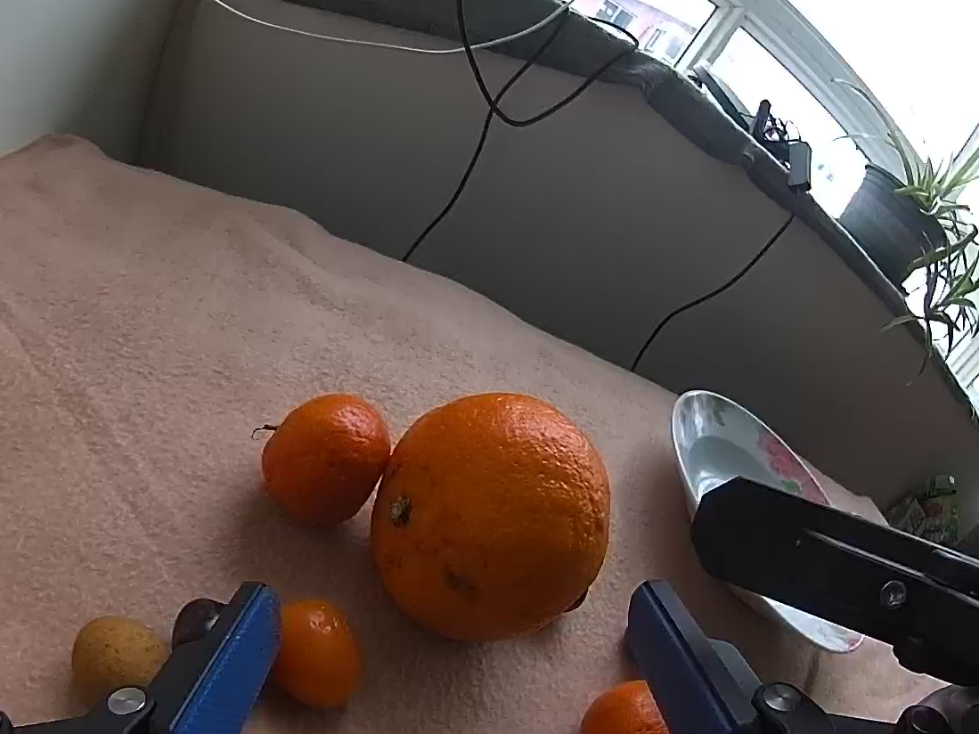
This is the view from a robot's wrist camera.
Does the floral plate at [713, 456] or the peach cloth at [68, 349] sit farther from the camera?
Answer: The floral plate
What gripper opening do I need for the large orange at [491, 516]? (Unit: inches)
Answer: 2.6 inches
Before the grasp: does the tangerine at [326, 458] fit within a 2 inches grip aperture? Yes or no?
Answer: Yes
